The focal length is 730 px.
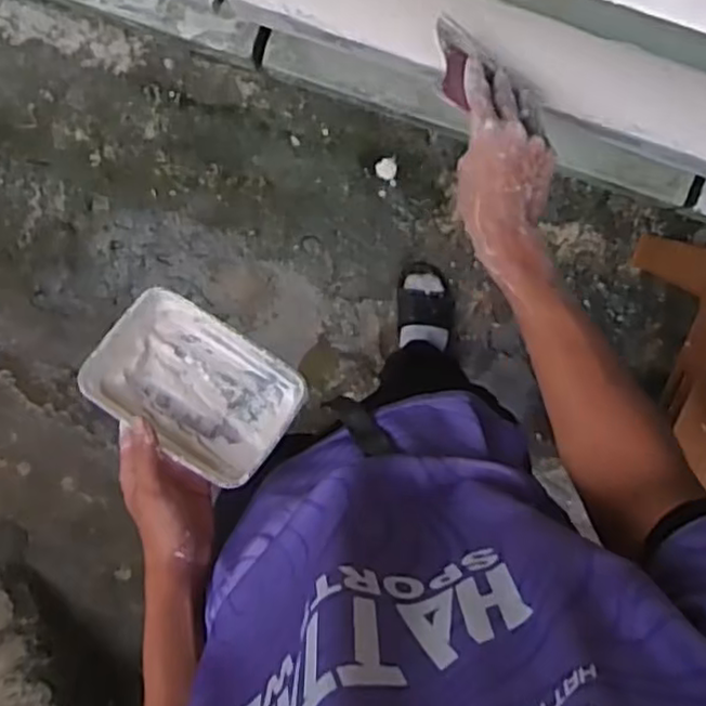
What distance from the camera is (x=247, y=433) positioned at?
2.073 ft

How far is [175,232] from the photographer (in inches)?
60.06

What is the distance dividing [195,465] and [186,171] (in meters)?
1.046

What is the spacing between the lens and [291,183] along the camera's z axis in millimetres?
1503

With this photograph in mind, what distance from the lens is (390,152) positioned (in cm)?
146.4

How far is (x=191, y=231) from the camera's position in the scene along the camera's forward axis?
1528 millimetres

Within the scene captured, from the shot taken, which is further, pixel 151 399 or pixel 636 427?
pixel 151 399

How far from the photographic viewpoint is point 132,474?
1.913 ft

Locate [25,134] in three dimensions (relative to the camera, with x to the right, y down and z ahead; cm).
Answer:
(-67.2, -44.8, 150.2)

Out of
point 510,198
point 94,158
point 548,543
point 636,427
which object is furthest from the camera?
point 94,158

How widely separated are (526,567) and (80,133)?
1396 mm

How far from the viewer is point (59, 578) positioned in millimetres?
1579

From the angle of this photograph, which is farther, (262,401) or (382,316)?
(382,316)

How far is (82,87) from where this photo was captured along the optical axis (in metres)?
1.464

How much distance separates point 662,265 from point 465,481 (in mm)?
989

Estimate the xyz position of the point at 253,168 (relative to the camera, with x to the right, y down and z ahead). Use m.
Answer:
(-0.203, -0.379, 1.503)

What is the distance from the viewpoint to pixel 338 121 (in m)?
1.467

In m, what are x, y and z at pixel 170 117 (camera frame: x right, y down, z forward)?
(-0.367, -0.473, 1.471)

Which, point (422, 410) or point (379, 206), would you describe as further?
point (379, 206)

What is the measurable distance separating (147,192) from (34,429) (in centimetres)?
56.5

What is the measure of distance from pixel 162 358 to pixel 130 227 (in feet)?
3.138

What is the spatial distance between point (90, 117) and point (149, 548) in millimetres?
1161

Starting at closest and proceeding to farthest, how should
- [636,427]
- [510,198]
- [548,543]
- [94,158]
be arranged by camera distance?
[548,543], [636,427], [510,198], [94,158]
